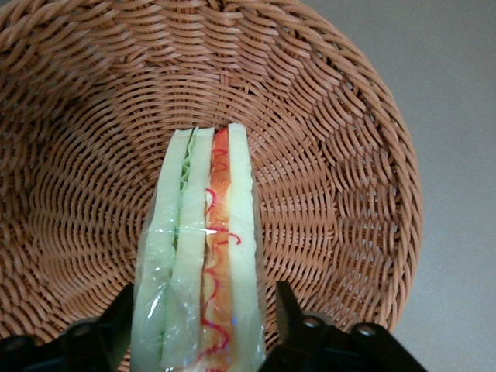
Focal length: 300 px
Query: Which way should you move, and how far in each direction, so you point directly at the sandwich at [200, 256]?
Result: Left 0.4 inches, up 1.2 inches.
